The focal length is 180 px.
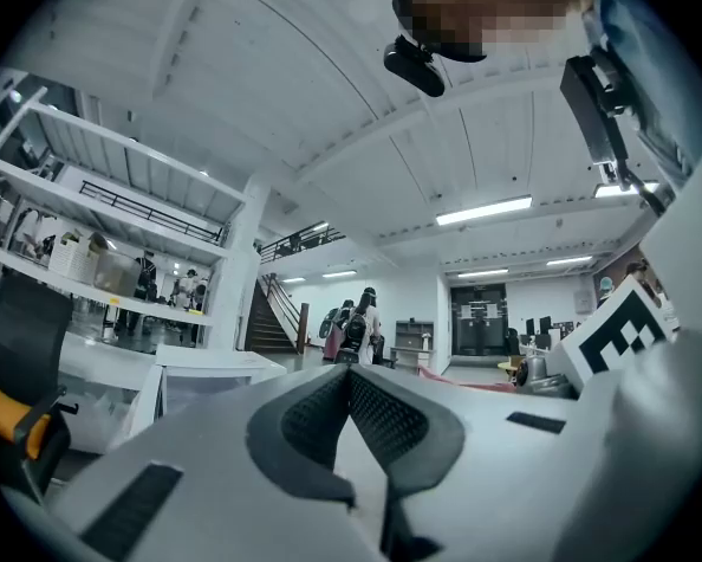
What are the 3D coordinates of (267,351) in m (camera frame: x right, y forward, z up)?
(-1.858, 3.623, -1.598)

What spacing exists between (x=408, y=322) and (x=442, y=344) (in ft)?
3.278

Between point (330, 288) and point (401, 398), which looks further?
point (330, 288)

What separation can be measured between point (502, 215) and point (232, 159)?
11.805ft

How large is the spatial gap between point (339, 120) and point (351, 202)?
1.284m

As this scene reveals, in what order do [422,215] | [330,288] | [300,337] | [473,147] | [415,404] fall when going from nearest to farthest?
[415,404]
[473,147]
[422,215]
[300,337]
[330,288]

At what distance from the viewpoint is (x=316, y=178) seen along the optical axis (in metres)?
2.135

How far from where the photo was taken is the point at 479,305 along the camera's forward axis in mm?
4614

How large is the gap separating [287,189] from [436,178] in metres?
1.864

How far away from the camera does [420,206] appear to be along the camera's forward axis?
2.486 meters

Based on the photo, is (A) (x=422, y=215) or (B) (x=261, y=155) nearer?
(B) (x=261, y=155)

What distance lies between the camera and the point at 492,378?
9.446 feet

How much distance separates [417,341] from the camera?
3660 millimetres

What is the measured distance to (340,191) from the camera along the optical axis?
7.734 ft

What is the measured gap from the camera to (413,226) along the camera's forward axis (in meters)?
3.029

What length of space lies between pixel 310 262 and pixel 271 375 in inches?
178.59

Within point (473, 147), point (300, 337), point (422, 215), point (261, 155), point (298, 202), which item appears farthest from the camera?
point (300, 337)

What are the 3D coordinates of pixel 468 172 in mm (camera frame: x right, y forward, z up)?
(1395, 1699, 1280)

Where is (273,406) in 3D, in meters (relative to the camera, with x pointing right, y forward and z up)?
(-0.031, 0.061, -0.052)

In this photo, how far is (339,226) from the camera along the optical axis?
2765mm

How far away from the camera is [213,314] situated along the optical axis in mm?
967

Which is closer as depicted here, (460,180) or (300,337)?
(460,180)

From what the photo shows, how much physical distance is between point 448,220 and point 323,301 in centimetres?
385.3
